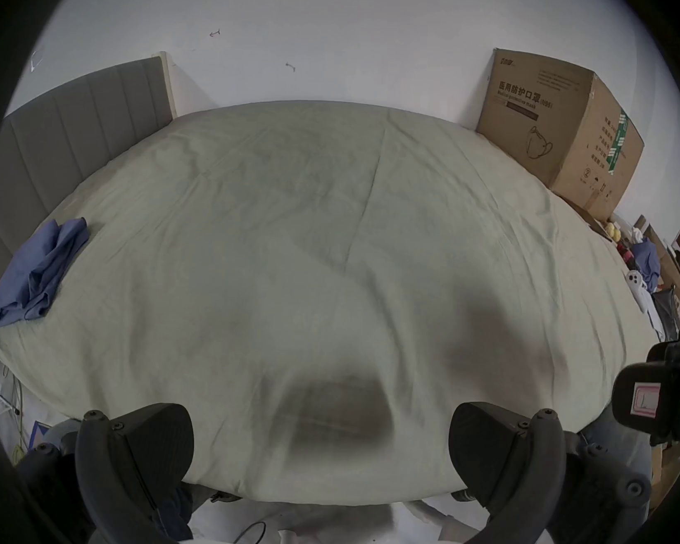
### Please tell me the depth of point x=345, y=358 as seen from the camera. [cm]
15.6 cm

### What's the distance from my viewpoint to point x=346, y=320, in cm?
17.6 cm

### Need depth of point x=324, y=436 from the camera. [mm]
120 mm

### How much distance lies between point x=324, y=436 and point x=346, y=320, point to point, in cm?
8.6 cm

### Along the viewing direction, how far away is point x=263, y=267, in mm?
202 mm

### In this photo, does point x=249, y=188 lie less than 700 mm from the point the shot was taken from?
yes

